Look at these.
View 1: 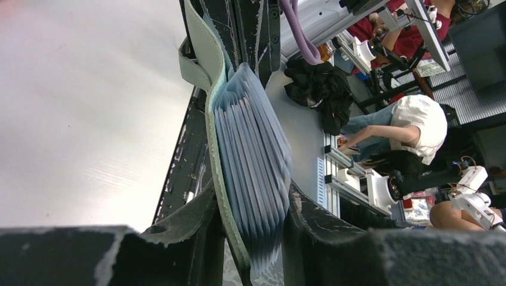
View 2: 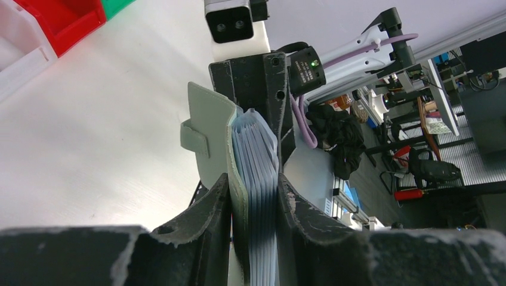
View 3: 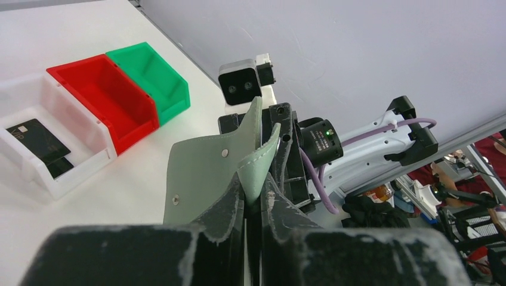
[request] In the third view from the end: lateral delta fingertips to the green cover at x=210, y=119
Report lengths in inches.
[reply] left by 0.7 in
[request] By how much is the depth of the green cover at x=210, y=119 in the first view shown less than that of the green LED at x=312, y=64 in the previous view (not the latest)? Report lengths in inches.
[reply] 8.8 in
